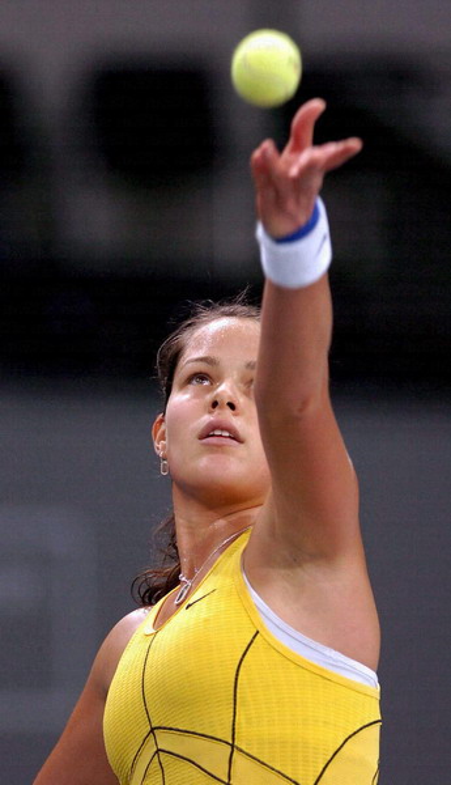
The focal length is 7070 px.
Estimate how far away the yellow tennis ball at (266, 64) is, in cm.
688.1
